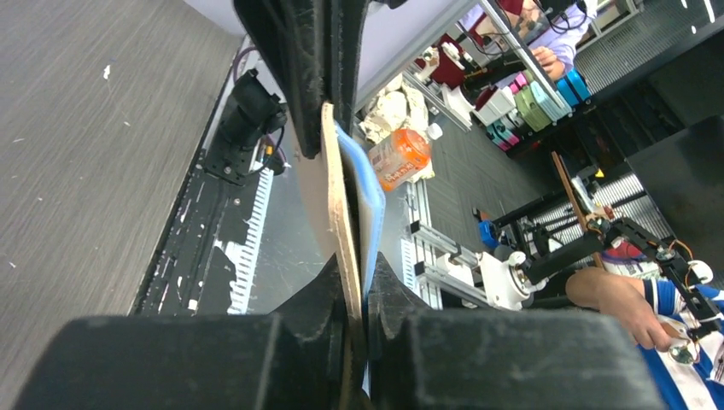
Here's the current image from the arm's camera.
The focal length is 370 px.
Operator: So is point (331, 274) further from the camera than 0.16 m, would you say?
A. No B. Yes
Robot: A.
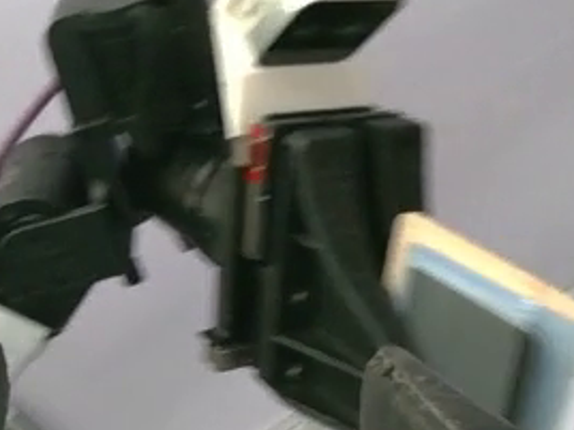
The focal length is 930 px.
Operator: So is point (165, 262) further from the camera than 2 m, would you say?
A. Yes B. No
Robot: B.
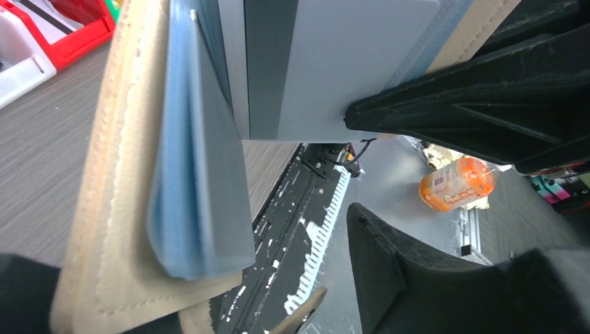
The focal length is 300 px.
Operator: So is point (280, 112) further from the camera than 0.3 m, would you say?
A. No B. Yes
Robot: A.
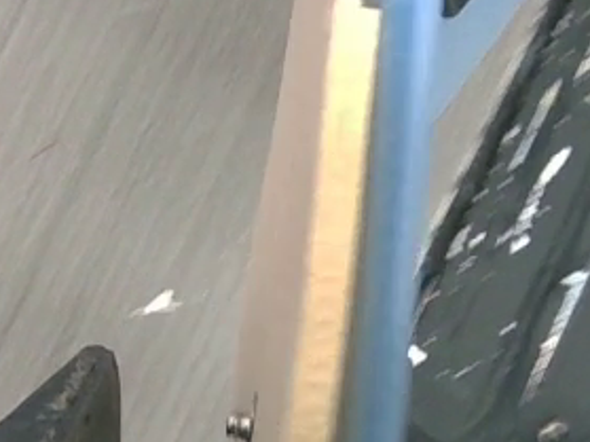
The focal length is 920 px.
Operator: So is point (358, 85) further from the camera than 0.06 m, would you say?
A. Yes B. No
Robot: A.
